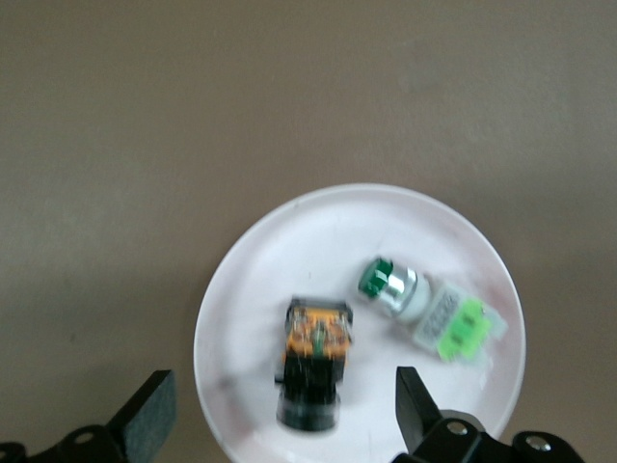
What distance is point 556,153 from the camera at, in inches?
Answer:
around 8.8 in
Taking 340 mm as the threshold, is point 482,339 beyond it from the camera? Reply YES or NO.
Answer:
NO
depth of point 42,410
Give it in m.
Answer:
around 0.211 m
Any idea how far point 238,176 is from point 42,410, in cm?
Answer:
around 17.4 cm
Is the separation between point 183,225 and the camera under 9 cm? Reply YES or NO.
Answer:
NO
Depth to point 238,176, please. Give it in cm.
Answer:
around 21.3 cm
